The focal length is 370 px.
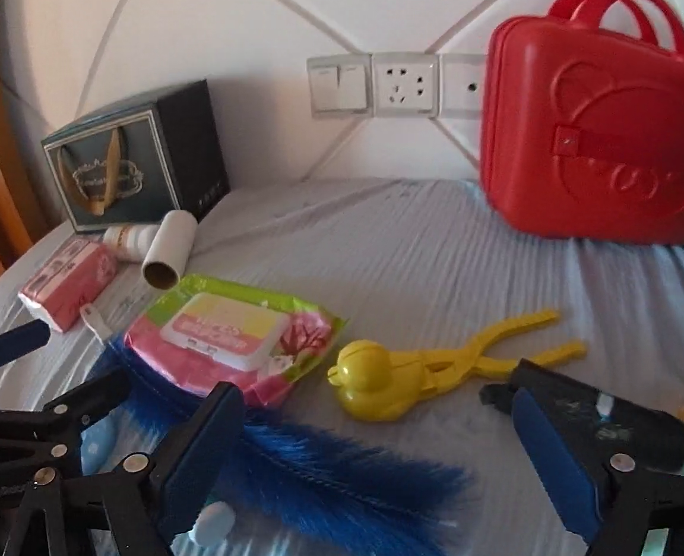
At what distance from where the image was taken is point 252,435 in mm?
195

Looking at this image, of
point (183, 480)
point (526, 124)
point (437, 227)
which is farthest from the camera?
point (437, 227)

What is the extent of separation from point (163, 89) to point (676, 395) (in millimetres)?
660

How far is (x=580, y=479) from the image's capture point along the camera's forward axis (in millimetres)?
59

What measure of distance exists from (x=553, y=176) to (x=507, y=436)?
237mm

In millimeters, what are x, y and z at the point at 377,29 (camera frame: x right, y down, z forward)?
(36, -306, 376)

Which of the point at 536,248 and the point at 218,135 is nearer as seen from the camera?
the point at 536,248

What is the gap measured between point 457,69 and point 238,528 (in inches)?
19.74

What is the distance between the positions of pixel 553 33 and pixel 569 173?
13.5 cm

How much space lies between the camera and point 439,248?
368 mm

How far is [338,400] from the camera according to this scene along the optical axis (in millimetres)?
247

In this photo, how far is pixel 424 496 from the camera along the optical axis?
170mm

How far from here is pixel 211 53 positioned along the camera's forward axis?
41.6 cm

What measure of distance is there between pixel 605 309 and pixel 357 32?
0.417 meters

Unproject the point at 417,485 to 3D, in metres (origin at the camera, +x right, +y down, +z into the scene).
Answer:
(0.038, 0.111, 0.171)

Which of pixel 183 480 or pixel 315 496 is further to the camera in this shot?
pixel 315 496

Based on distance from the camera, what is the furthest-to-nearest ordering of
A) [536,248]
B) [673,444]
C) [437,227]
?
[437,227]
[536,248]
[673,444]

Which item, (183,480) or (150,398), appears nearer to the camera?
(183,480)

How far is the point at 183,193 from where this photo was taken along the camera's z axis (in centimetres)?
42.4

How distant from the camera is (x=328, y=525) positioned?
0.172 meters

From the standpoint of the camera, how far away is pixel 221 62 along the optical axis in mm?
424

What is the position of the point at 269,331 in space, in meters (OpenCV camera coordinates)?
(-0.053, 0.038, 0.261)

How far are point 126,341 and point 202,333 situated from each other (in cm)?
7.1
